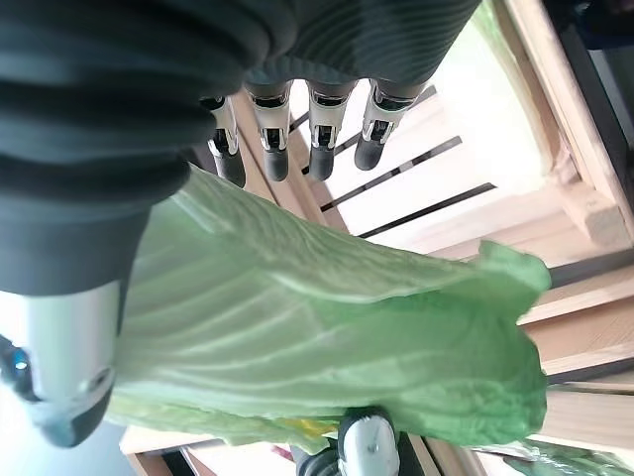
[INFO] range to the surface at (441, 265): 5.2 in
[INFO] the surface at (229, 408) depth from viewpoint: 4.5 in
[INFO] distance camera to the surface at (178, 387): 3.9 in
